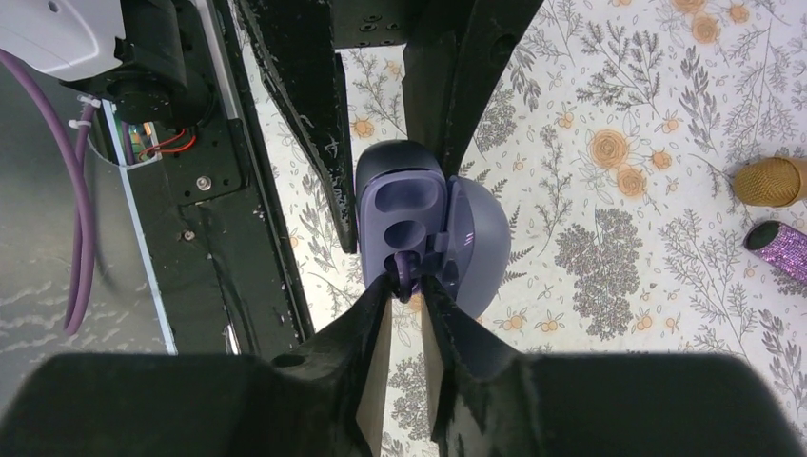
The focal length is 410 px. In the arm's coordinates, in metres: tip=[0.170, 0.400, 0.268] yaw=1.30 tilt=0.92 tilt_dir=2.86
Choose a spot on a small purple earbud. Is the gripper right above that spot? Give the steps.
Small purple earbud: pixel (404, 266)
Spot straight below the gripper: (405, 283)
Offset right in the picture ≈ 0.000 m
Offset up in the picture ≈ 0.007 m
Picture right, in the arm's axes = (cos(yaw), sin(yaw)) = (cos(1.30), sin(1.30)) = (0.267, 0.964)
Picture up, in the arm's axes = (-sin(yaw), cos(yaw)) = (-0.964, 0.267)
Move = offset right · picture right + offset up · picture up = 0.000 · (0.267, 0.964) + 0.007 · (-0.964, 0.267) = (-0.007, 0.002) m
Goal = tip + move = (0.170, 0.400) + (-0.007, 0.002) = (0.163, 0.402) m
Distance to move = √((-0.007)² + 0.002²) = 0.007 m
Lined up (within 0.02 m)? 0.007 < 0.02, so yes
